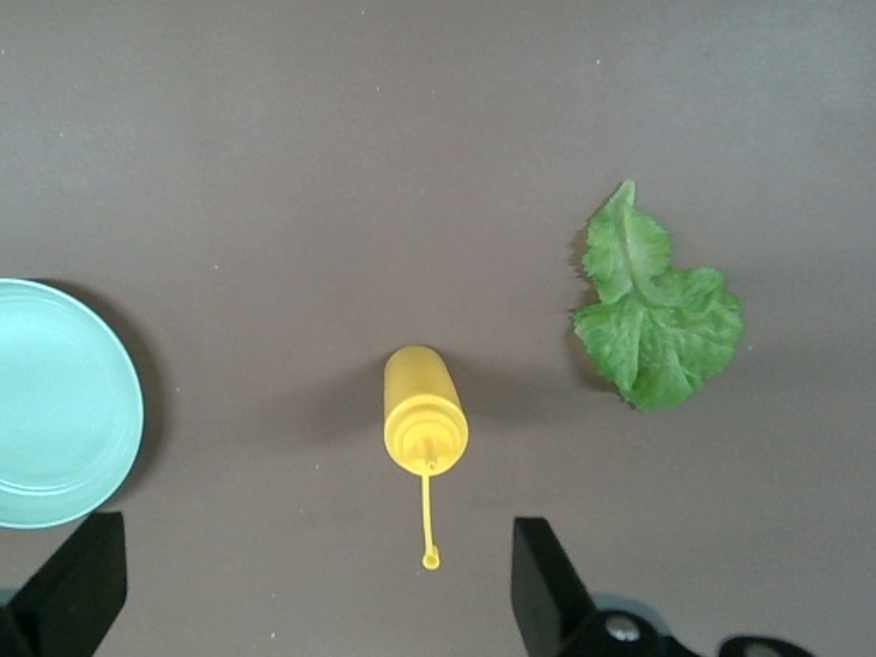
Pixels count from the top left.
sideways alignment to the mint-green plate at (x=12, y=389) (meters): left 0.27
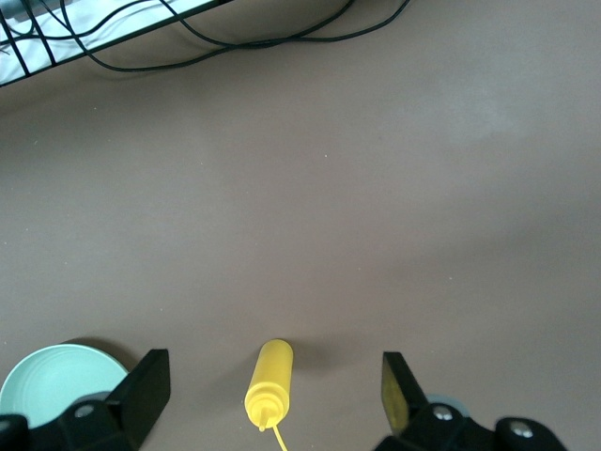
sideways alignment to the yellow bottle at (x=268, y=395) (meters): left 0.02
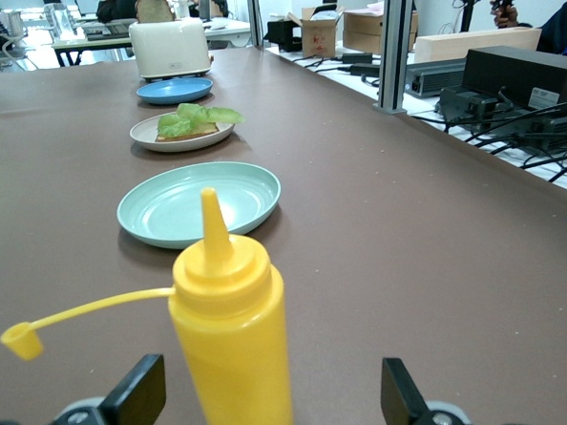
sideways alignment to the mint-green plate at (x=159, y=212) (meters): left 0.17
